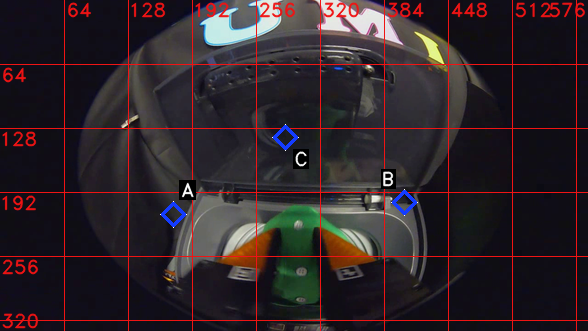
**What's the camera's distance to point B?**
17.8 cm

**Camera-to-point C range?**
14.9 cm

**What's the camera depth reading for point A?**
69.9 cm

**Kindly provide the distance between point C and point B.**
19.6 cm

